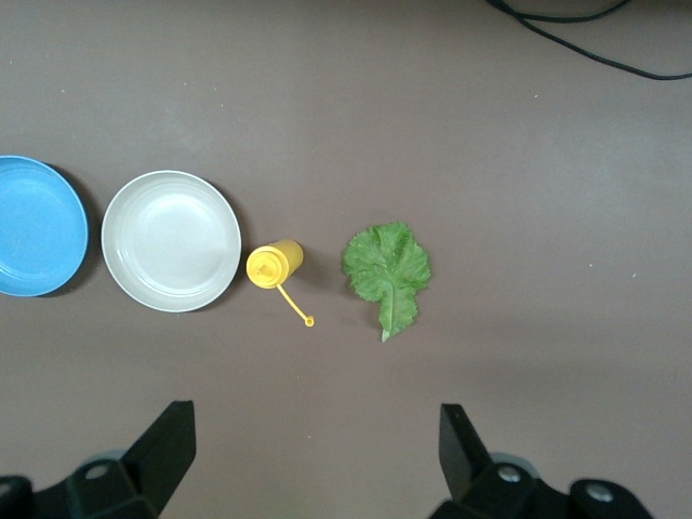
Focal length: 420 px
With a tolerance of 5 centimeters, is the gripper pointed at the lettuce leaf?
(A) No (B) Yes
(A)
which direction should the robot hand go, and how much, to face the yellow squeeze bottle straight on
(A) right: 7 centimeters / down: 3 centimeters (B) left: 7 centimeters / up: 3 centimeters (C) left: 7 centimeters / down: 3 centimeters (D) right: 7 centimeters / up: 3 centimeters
(B)
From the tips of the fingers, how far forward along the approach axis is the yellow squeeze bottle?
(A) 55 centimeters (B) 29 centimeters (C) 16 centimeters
(B)
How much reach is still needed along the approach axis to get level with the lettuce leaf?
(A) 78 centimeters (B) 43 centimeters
(B)
